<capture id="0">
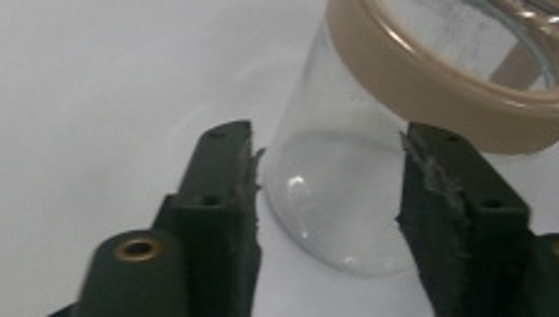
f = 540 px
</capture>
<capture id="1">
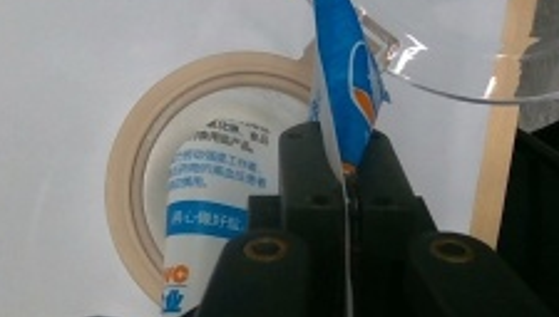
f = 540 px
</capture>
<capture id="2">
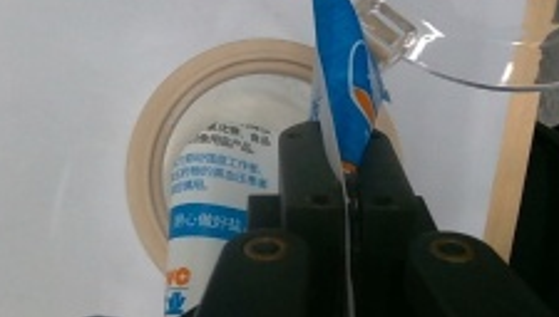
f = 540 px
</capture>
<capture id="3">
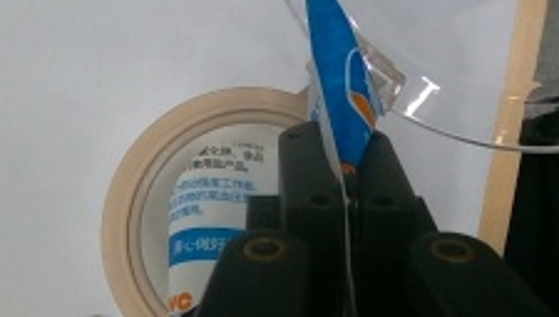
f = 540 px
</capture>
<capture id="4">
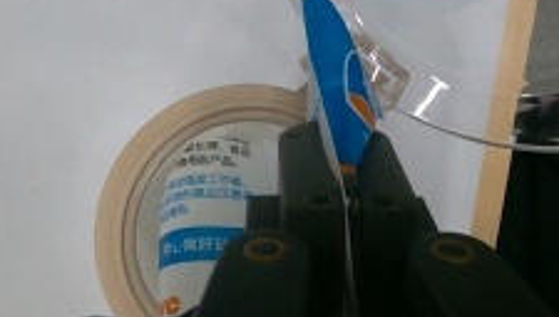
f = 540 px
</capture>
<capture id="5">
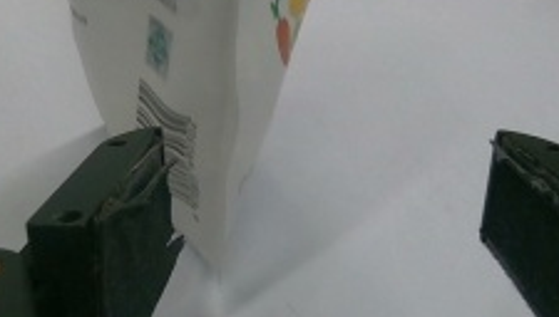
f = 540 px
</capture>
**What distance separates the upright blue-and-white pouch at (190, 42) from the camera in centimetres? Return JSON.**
{"result_cm": 12.4}

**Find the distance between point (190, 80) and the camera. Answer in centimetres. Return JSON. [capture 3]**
{"result_cm": 23.5}

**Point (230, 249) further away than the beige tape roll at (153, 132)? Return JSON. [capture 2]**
{"result": false}

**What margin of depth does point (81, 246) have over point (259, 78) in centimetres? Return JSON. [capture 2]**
{"result_cm": 7.8}

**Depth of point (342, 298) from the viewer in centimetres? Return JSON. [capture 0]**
{"result_cm": 19.2}

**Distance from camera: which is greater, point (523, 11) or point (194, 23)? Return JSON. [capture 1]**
{"result": "point (523, 11)"}

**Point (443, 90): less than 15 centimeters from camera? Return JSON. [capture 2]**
{"result": false}

